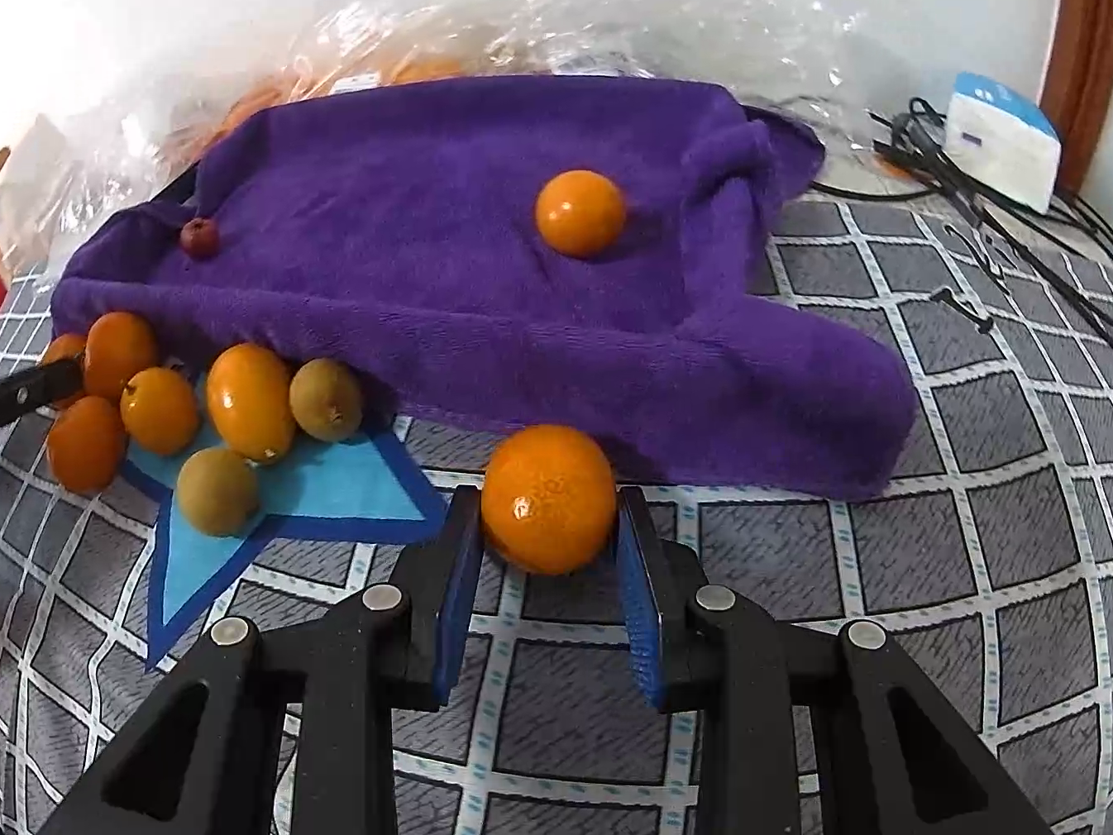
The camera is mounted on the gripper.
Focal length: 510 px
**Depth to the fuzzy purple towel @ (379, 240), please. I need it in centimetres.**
The depth is 21.6 cm.

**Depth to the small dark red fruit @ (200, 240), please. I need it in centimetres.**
The depth is 22.1 cm.

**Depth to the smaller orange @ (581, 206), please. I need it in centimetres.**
The depth is 17.6 cm.

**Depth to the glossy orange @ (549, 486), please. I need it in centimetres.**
The depth is 10.5 cm.

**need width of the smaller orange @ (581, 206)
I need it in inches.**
Something like 1.3 in.

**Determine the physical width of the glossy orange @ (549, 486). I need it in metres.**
Something like 0.029 m.

